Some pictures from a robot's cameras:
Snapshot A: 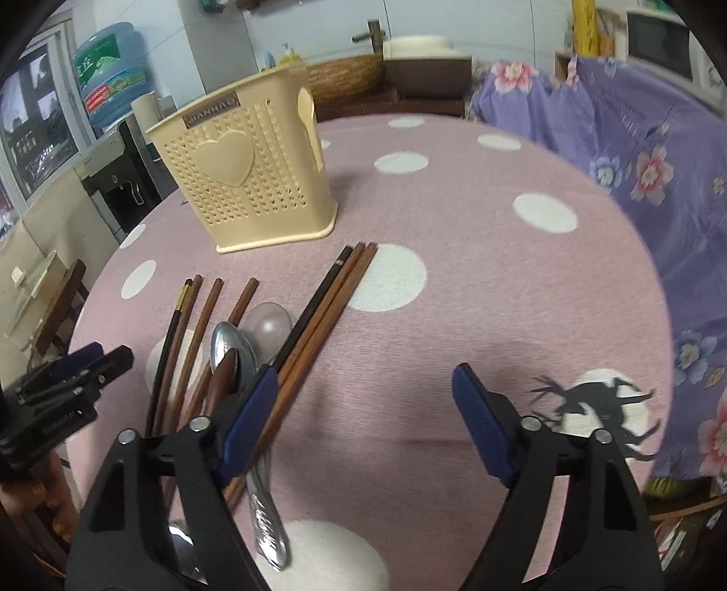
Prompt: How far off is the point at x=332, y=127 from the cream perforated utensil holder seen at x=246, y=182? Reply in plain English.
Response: That's roughly 39.0 centimeters.

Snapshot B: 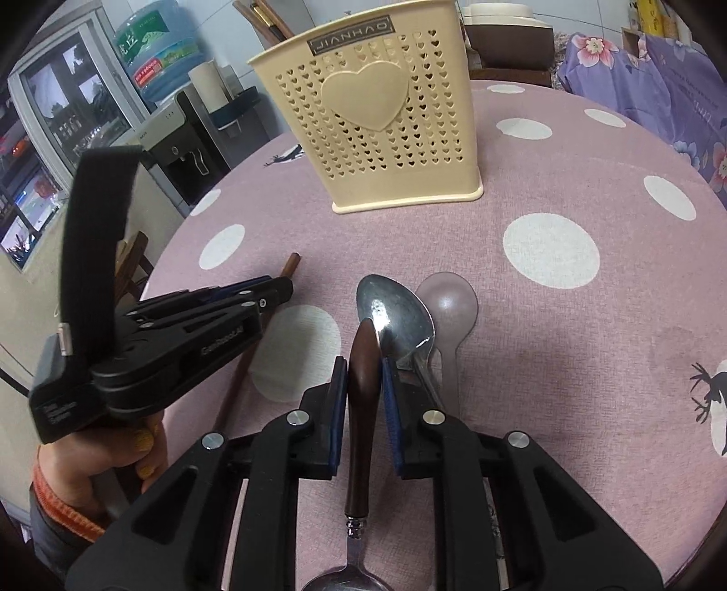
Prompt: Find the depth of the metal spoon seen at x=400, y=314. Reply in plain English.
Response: The metal spoon seen at x=400, y=314 sits about 13.7 centimeters away.

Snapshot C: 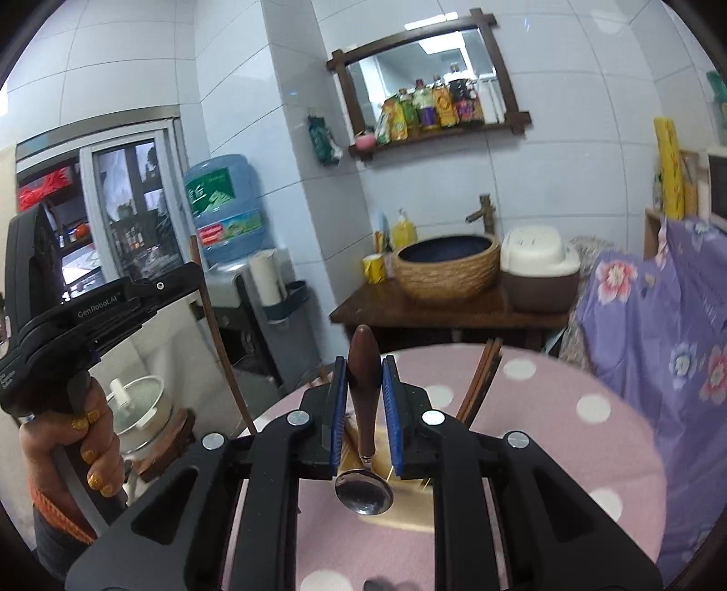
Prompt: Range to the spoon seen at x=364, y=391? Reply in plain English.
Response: Roughly 10.9 centimeters from the viewpoint.

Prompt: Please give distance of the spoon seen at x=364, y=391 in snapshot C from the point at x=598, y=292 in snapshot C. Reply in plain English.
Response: About 76.7 centimeters, straight-line.

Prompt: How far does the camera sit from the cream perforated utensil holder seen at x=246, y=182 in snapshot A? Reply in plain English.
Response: Looks like 20.6 centimeters.

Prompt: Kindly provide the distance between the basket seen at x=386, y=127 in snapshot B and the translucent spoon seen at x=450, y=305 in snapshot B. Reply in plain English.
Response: Best guess: 12.4 centimeters.

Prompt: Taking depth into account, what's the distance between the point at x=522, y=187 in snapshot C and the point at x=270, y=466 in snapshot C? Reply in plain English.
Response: Best guess: 116.2 centimeters.

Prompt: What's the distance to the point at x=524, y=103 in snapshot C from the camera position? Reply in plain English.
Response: Looks like 74.7 centimeters.

